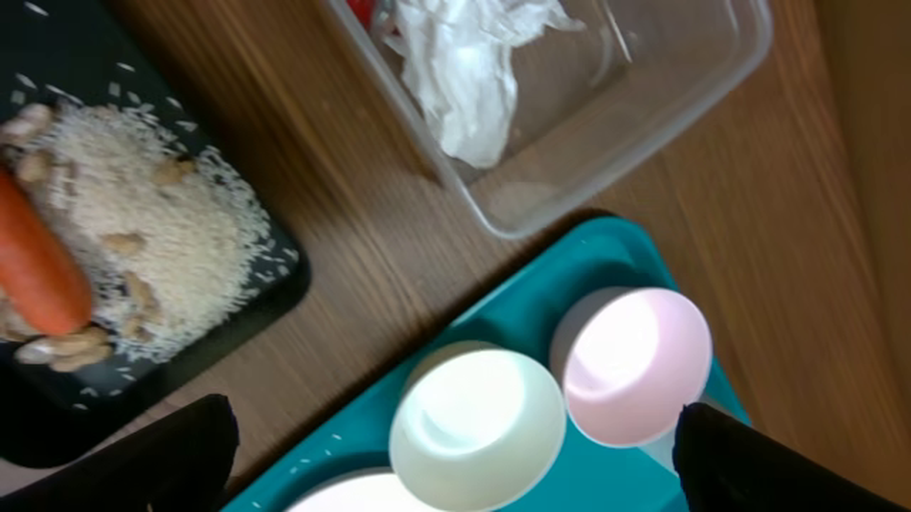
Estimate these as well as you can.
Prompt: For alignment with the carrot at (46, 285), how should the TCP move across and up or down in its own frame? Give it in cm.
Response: left: 20.9, down: 4.3

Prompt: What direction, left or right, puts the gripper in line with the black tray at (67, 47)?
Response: left

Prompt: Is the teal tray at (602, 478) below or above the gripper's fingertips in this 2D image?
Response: below

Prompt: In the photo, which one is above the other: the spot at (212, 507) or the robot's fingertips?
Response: the robot's fingertips

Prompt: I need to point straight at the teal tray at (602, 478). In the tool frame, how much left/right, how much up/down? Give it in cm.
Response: right: 12.7, down: 27.8

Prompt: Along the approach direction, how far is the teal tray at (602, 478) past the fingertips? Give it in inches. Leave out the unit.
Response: 8.1

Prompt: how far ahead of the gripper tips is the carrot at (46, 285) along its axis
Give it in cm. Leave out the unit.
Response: 13.2

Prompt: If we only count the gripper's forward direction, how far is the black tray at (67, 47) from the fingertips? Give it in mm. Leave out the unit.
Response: 186

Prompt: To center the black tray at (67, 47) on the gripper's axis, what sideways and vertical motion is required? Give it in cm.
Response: left: 19.9, up: 6.5

